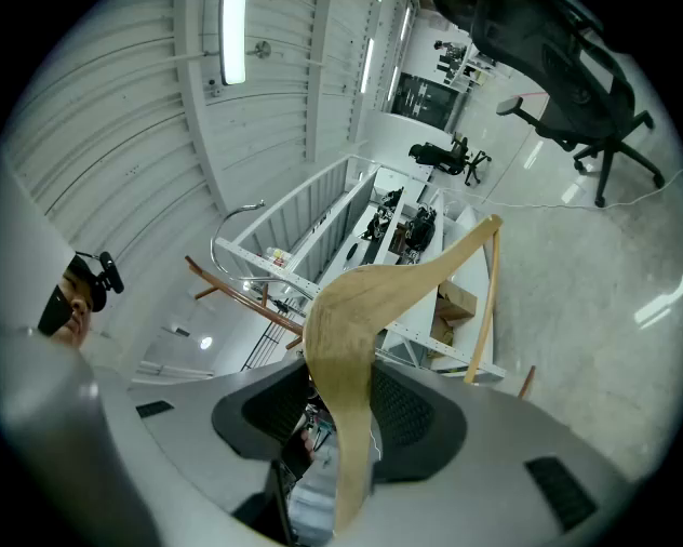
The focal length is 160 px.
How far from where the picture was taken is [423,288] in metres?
0.112

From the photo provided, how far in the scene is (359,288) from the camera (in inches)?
4.18

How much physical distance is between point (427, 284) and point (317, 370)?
9.8cm

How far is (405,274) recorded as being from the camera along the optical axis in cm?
11.1

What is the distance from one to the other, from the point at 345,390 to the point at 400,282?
8.5 centimetres

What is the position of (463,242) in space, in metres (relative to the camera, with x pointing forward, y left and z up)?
(0.113, -0.098, 0.025)

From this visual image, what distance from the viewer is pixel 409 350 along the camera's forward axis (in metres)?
0.965

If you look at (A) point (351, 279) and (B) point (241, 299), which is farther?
(B) point (241, 299)

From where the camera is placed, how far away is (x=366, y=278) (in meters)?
0.107

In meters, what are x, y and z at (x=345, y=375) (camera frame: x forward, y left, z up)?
(0.100, -0.003, -0.069)

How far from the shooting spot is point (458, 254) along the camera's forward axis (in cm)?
11.3

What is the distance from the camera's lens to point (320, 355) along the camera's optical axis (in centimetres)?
9.8

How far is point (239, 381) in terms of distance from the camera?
59 mm

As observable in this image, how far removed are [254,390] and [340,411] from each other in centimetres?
7.6

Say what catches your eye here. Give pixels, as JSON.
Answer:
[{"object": "hanger", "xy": [363, 311]}]

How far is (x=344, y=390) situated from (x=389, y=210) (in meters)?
1.809
